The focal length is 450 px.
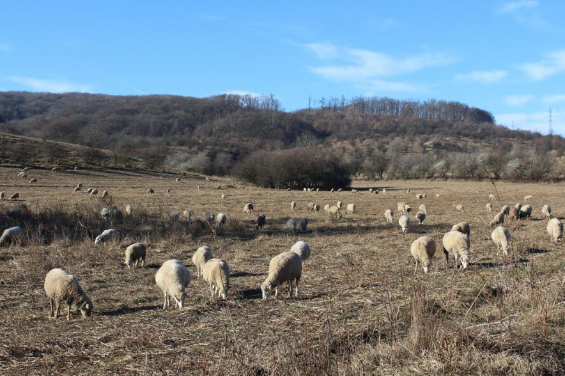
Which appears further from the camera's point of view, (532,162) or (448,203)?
(532,162)

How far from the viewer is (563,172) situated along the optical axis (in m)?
62.0

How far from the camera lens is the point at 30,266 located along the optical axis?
1029 cm

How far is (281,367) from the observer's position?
450cm

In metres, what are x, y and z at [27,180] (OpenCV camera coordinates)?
(-23.66, -0.68, 41.38)

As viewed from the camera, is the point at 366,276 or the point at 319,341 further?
the point at 366,276

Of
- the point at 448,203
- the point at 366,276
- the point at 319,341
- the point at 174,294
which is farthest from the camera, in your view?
the point at 448,203

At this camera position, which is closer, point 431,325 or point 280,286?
point 431,325

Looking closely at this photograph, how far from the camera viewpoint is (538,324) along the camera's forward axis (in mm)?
5645

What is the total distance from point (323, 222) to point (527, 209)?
10.1 meters

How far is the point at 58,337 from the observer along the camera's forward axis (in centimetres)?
638

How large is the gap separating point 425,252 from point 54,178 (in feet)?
146

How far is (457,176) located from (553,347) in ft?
239

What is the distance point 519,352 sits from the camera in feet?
16.6

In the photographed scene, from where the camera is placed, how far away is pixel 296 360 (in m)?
4.36

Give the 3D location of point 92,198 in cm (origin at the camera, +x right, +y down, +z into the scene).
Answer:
(-1241, 69, 2913)

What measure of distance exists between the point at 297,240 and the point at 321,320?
9057 millimetres

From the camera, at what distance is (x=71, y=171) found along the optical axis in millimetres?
53095

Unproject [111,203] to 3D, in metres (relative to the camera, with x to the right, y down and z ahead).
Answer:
(-7.47, 0.68, 19.51)

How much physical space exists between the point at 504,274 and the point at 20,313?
323 inches

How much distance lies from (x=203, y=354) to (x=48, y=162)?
58.8m

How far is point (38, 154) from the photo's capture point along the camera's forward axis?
58103mm

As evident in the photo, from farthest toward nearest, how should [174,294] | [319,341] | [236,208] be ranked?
[236,208] > [174,294] > [319,341]
